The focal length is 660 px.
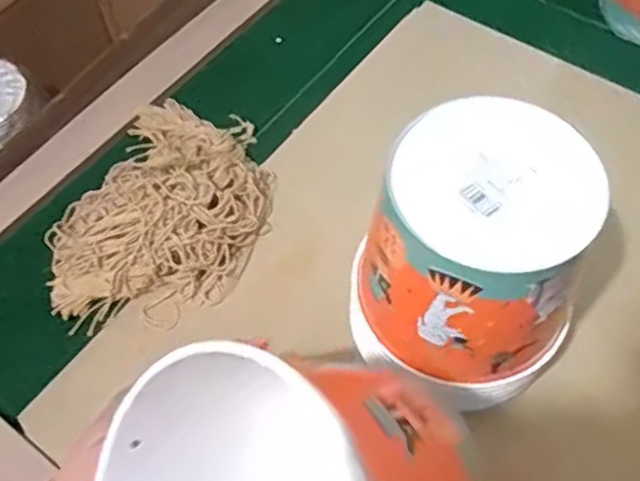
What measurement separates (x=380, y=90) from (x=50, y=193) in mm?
338

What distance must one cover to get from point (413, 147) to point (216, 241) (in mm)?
214

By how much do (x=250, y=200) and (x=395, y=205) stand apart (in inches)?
8.79

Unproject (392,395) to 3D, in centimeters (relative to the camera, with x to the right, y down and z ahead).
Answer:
(3.5, 7.4, 31.6)

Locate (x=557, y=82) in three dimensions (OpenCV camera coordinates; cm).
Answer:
(23.6, -15.7, 65.9)

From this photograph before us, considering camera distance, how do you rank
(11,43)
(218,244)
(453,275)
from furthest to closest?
(11,43), (218,244), (453,275)

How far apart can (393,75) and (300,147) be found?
13.1 cm

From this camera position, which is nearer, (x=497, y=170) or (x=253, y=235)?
(x=497, y=170)

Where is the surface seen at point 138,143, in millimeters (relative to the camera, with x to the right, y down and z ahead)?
(-176, -94, 646)

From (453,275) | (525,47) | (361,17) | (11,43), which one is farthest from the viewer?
(11,43)

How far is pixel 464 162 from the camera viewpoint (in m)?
0.412

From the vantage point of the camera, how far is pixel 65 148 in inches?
25.16

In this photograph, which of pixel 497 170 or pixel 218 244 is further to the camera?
pixel 218 244

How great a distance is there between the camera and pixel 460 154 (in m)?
0.415

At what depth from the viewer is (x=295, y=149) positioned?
64.6cm

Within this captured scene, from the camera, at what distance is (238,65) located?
0.701 meters

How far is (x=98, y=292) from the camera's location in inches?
22.13

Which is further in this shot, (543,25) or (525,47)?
(543,25)

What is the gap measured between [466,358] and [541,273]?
98 mm

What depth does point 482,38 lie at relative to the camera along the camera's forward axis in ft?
2.224

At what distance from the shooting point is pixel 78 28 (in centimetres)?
128.5

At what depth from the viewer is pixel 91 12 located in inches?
50.01

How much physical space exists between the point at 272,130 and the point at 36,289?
270mm
